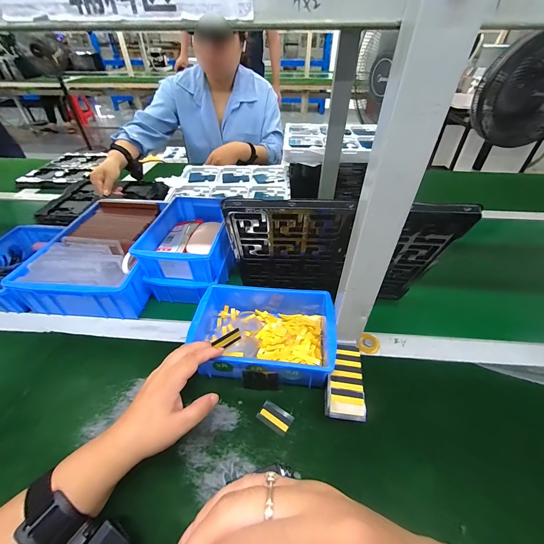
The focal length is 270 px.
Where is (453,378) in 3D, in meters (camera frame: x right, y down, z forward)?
(0.255, 0.150, 0.379)

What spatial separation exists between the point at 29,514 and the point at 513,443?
1.594 feet

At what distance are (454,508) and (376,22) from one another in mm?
447

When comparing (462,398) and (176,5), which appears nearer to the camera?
(176,5)

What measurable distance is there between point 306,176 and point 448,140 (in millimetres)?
2101

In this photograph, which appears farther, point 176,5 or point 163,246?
point 163,246

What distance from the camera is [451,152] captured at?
2219mm

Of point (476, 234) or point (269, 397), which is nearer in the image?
point (269, 397)

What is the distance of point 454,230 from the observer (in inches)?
12.71

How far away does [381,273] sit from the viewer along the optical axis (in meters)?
0.307

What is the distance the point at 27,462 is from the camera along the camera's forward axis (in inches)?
12.39

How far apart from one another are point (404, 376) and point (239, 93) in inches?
40.08

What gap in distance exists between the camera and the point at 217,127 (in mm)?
1005

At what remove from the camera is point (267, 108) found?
0.977 meters

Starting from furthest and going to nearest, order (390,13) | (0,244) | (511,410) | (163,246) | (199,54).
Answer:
(199,54) → (0,244) → (163,246) → (511,410) → (390,13)

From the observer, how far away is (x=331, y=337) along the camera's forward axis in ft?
1.186

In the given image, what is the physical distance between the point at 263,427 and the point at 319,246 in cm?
24.7

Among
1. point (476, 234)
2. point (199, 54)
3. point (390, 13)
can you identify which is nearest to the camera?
point (390, 13)

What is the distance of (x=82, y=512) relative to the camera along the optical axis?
0.238 m

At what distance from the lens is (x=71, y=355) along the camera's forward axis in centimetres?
41.5

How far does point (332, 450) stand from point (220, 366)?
170mm

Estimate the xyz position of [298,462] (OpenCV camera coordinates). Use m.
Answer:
(0.031, 0.221, 0.313)

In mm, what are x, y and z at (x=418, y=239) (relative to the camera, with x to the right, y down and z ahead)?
(190, -42, 348)
